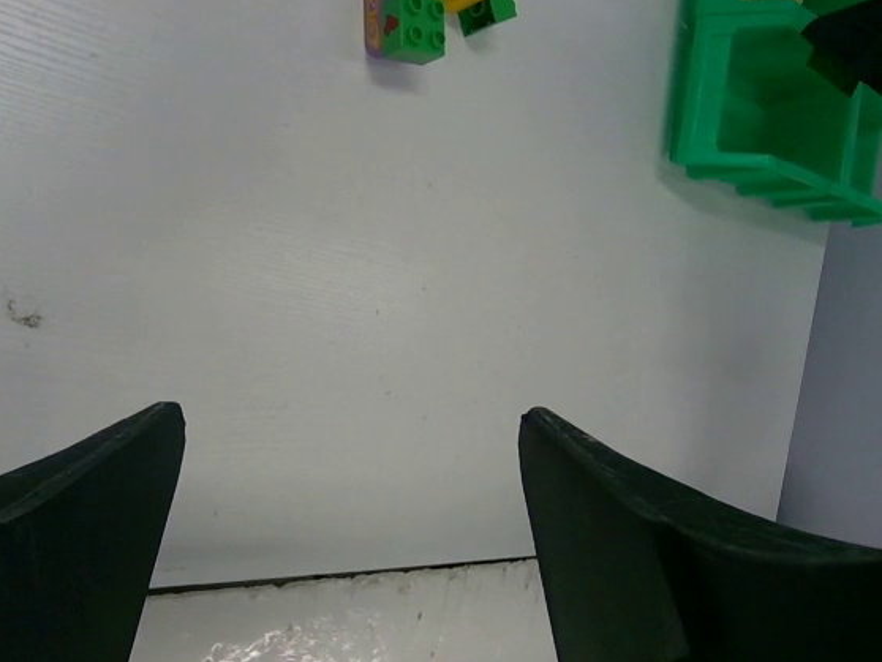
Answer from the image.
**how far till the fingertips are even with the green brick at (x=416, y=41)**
approximately 0.262 m

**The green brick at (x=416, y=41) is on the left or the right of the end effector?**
right

